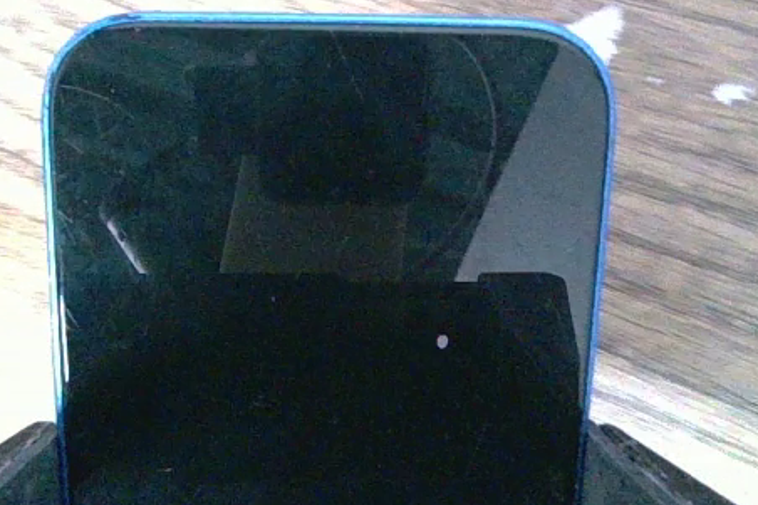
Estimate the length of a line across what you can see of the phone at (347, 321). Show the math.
Physical size ≈ 7.1 cm
Edge pixels: (57, 321), (594, 321)
Size in pixels = 594 - 57 = 537 px
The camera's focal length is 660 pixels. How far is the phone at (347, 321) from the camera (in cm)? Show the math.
Depth = focal length × physical size / size in pixels = 660 × 7.1 / 537 = 8.7 cm
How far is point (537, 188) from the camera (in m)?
0.085
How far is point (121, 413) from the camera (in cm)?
8.6
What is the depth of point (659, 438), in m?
0.137
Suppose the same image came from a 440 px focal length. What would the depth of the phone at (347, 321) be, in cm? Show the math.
Depth = focal length × physical size / size in pixels = 440 × 7.1 / 537 = 5.8 cm
